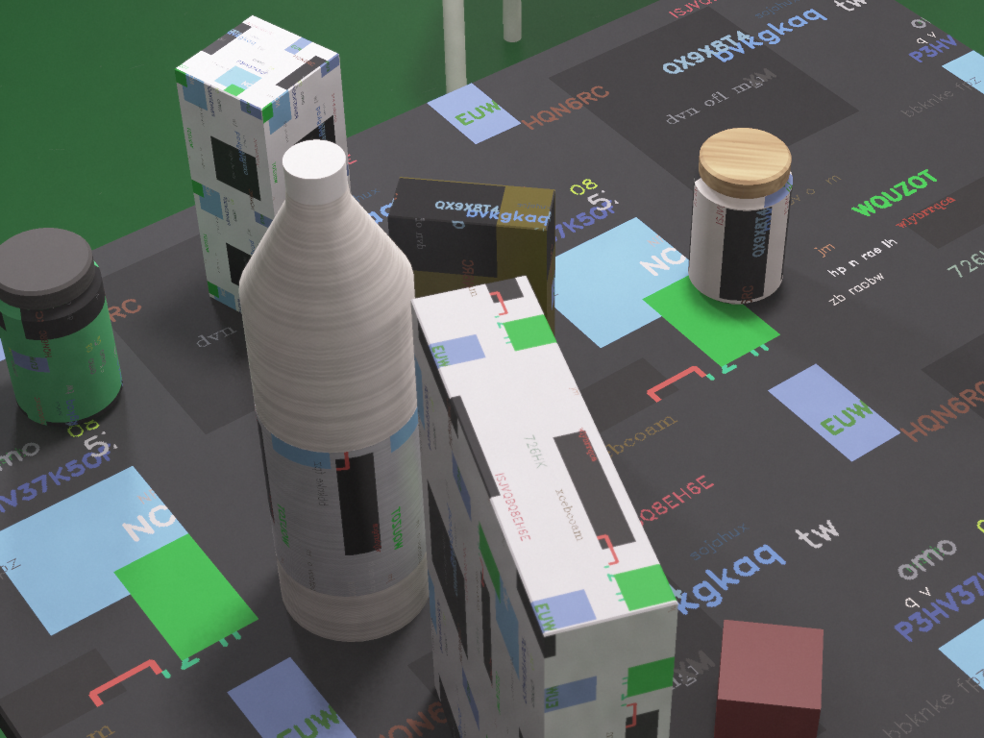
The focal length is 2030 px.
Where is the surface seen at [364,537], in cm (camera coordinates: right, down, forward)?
(-6.8, 9.1, 109.2)

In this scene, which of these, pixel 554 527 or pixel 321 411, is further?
pixel 321 411

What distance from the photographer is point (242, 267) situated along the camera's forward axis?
1318 millimetres

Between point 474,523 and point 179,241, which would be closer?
point 474,523

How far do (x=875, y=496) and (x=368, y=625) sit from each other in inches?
12.54

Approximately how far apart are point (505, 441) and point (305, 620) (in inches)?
13.07

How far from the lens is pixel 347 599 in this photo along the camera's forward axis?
112.6 centimetres

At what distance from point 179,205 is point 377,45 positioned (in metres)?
0.47

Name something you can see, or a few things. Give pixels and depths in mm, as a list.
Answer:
- box [530, 535]: 823 mm
- jar [57, 329]: 1216 mm

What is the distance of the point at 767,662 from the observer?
106.9 cm

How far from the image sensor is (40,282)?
120.4 centimetres

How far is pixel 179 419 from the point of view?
50.48 inches

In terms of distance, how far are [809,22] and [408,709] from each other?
715mm

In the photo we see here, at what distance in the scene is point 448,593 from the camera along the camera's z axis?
100.6 centimetres

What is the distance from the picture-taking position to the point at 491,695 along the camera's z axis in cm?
94.2

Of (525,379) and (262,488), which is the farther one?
(262,488)

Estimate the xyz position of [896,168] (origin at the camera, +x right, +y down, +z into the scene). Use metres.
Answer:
(0.288, -0.143, 1.450)

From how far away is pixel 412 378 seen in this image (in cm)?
104.8
